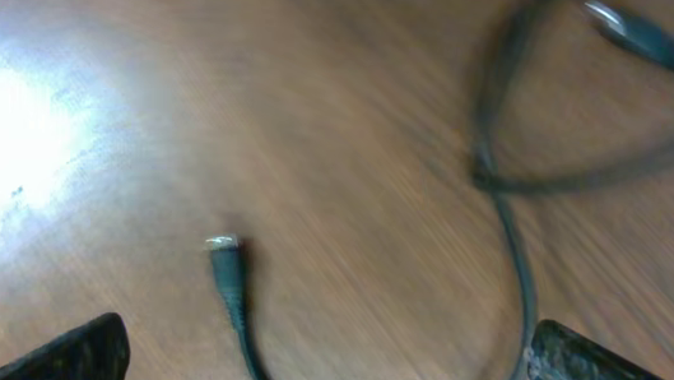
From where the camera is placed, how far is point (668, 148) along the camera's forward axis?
0.611ft

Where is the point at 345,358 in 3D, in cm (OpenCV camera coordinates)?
(0.4, 8.1, 19.7)

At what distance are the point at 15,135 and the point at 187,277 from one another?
0.407ft

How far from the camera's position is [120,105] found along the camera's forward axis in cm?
21.4

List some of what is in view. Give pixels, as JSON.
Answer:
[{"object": "cable", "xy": [524, 285]}]

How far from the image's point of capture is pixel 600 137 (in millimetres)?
190

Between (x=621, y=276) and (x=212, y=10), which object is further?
(x=212, y=10)

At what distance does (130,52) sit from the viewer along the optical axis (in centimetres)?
21.5

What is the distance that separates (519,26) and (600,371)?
168 mm

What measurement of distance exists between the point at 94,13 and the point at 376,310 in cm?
21.3

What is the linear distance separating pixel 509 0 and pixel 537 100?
49 millimetres

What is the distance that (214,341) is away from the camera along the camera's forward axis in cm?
20.4

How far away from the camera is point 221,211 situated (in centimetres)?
20.7

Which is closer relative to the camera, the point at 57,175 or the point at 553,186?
the point at 553,186

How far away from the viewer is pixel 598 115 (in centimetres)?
19.0

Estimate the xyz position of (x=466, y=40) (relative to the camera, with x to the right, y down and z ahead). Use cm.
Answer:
(6.2, -7.1, 19.7)

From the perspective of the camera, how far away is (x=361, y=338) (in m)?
0.197
